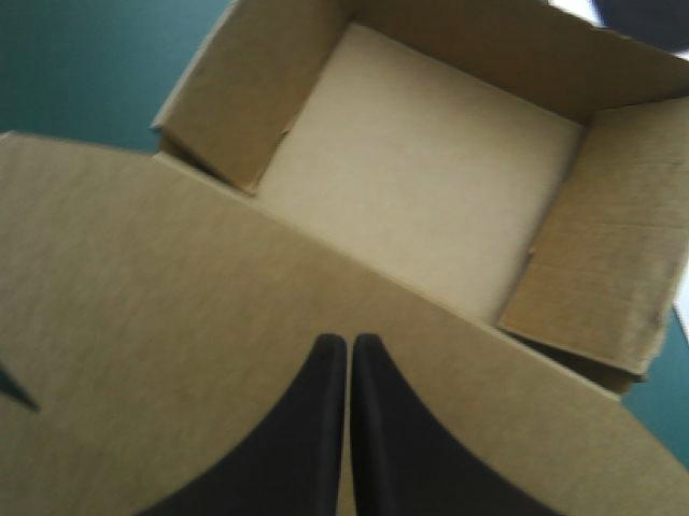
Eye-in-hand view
nearer item, the point at [493, 70] vs the walls located at [250, 99] - the walls located at [250, 99]
the point at [570, 211] distance from lens - 14 inches
camera proximity the point at [324, 85] vs the point at [542, 260] - the point at [542, 260]
far object the point at [262, 82] vs the point at [422, 253] - the point at [422, 253]
the point at [329, 220] depth from viewpoint - 15 inches
